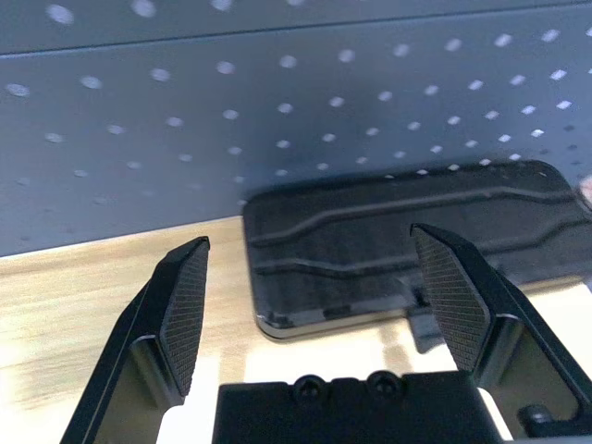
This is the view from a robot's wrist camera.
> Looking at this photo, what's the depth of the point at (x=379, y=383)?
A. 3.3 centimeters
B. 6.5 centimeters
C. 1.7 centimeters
B
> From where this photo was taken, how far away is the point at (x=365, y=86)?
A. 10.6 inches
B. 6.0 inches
A
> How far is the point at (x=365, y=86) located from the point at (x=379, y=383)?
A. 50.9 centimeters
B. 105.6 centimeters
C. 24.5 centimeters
C
